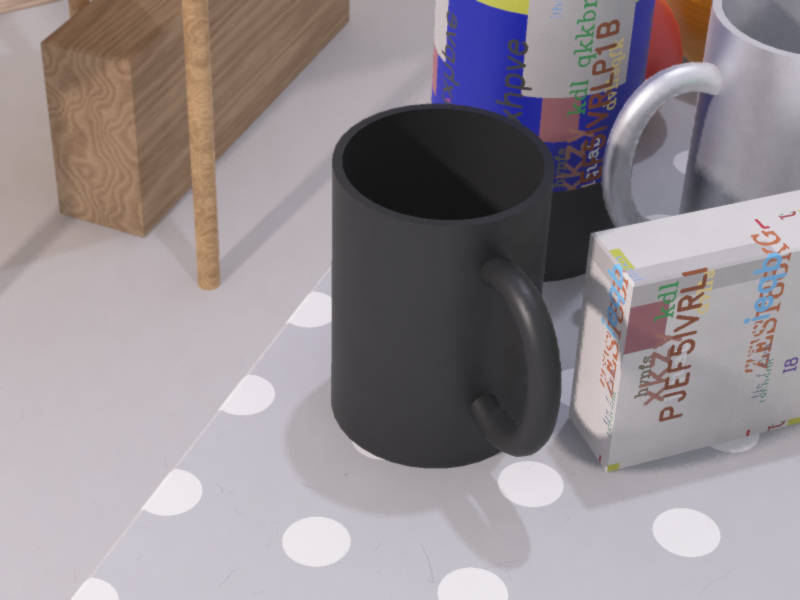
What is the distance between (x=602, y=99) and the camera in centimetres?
57.8

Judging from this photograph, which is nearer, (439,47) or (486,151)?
(486,151)

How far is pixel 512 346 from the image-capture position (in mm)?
521

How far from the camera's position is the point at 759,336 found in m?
0.528

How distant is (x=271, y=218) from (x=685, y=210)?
5.270 feet

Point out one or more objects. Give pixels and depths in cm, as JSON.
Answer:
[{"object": "mug", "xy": [442, 287], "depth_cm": 49.6}]

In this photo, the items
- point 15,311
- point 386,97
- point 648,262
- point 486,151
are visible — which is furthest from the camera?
point 386,97

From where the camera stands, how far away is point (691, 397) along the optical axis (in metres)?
0.534

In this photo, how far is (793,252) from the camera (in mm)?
511

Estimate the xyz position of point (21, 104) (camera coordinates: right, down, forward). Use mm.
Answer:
(-534, -276, 2390)

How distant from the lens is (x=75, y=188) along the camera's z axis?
84.25 inches

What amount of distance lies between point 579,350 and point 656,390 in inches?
1.17

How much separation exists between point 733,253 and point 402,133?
0.110m

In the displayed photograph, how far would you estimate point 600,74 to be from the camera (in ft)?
1.872

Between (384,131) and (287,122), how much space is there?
1858 millimetres

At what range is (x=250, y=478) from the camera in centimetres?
53.5

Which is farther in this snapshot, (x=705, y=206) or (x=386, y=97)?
(x=386, y=97)

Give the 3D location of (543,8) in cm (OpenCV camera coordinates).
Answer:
(4.7, -9.5, 55.1)
